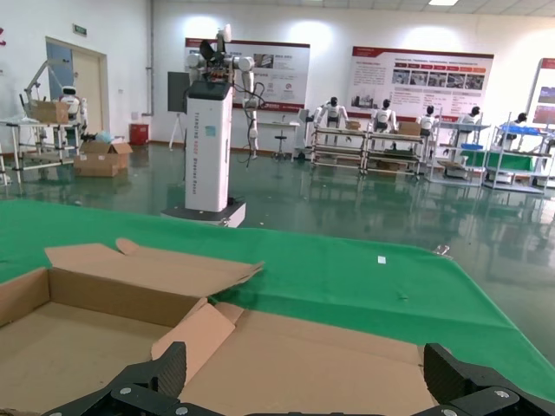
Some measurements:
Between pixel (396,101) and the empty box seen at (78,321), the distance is 6.73 m.
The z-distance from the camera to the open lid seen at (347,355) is 0.41 m.
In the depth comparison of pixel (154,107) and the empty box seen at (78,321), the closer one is the empty box seen at (78,321).
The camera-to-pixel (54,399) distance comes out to 0.32 m.
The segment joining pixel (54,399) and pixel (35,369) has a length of 0.06 m.
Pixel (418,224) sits 3.59 m from the camera.
